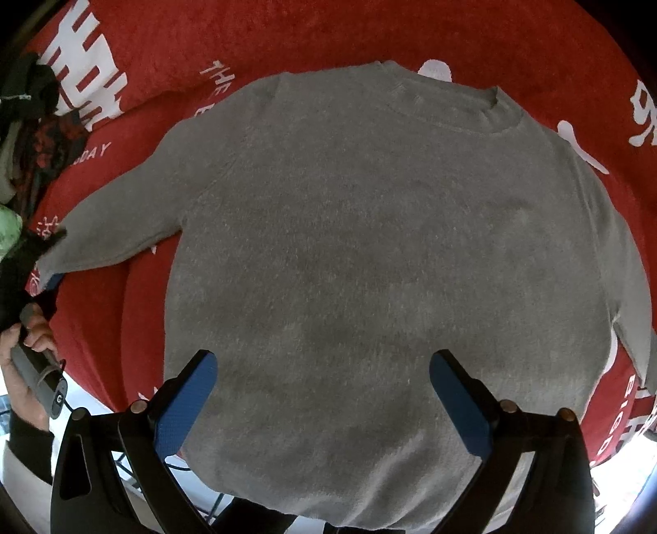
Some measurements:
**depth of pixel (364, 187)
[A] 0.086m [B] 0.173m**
B

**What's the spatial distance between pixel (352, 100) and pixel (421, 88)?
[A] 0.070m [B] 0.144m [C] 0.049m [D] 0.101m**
A

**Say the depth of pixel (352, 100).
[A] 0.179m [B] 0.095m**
A

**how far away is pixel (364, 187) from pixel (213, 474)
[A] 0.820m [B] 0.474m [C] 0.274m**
C

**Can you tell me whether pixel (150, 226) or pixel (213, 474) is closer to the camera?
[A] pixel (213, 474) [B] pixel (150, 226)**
A

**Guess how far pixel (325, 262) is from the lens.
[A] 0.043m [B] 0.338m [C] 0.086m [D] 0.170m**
D

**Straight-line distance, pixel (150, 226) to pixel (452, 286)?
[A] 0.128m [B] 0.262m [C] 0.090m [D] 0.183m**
B

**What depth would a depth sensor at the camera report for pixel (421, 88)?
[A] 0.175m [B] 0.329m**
A

